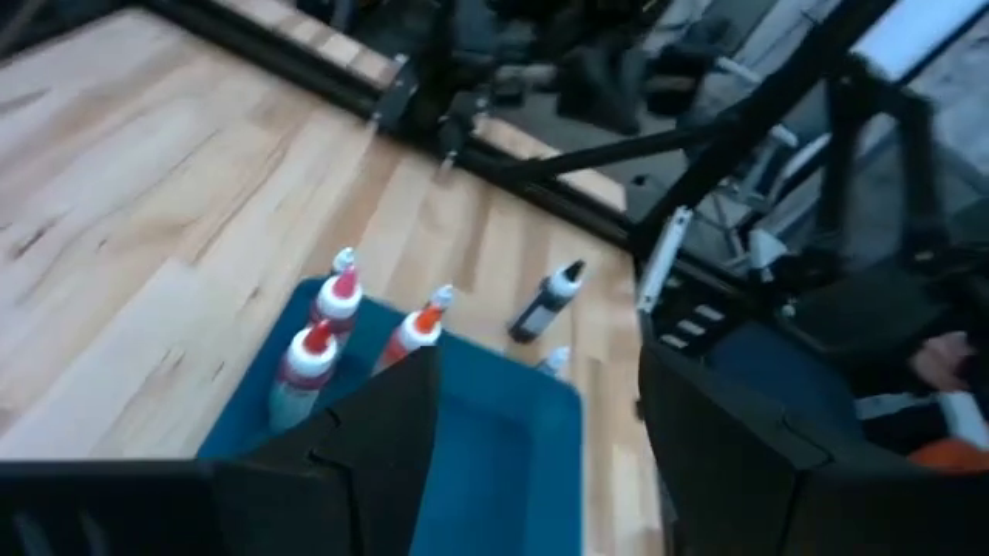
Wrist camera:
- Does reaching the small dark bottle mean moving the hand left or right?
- From the hand's current position, the small dark bottle is to the right.
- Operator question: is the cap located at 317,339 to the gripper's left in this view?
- yes
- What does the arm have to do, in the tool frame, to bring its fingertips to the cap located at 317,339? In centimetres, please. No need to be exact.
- In the end effector's own frame, reaching the cap located at 317,339 takes a move of 12 cm left, 8 cm down and 18 cm forward.
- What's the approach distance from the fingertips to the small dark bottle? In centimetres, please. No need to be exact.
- In the gripper's forward direction, the gap from the tips to the small dark bottle measures 36 cm.
